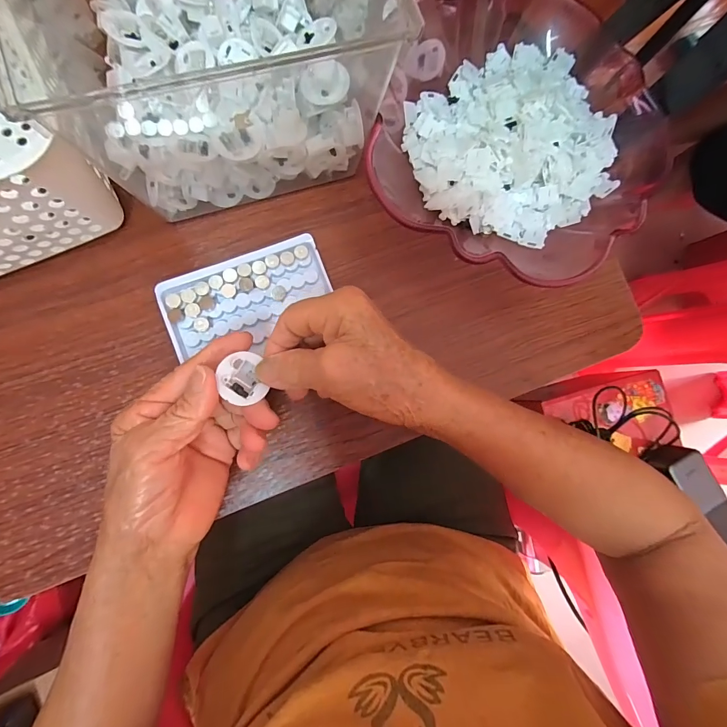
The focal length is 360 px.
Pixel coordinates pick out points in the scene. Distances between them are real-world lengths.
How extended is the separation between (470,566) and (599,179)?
0.363m

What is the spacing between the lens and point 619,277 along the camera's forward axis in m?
0.340

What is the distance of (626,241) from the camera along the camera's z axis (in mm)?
1152

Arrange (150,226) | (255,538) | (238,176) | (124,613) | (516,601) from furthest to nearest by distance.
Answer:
(255,538), (516,601), (150,226), (238,176), (124,613)

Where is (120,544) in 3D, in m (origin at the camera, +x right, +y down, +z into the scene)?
(-0.129, 0.095, 0.197)

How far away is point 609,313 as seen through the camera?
1.109ft

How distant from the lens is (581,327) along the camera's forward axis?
33.5 cm

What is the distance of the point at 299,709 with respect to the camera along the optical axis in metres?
0.219

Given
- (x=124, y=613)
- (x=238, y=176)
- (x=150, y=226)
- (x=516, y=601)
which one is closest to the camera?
(x=124, y=613)

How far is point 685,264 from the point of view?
100.6 centimetres

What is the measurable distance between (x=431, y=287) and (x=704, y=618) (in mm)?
269

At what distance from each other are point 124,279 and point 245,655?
317mm

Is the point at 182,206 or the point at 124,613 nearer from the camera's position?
the point at 124,613

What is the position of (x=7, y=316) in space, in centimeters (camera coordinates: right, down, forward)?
(-27.6, -3.7, 28.0)

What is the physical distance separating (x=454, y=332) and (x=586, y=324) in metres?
0.125

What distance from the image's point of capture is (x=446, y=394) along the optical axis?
195mm

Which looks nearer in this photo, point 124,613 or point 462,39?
point 124,613

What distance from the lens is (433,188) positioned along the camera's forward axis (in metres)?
0.301

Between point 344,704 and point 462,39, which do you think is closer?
point 344,704

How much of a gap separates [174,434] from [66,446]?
145 mm

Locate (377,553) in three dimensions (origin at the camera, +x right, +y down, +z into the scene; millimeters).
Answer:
(13, 164, 324)

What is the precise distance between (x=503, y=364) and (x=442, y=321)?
0.067 metres

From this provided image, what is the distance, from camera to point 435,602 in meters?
0.286
